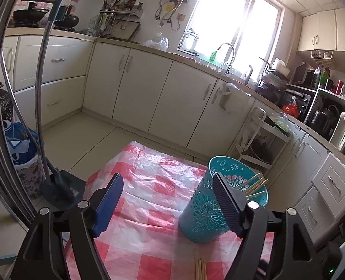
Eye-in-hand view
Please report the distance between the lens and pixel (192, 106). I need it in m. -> About 1.161m
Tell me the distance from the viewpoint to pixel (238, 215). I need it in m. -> About 0.071m
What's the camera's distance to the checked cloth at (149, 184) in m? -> About 0.351m
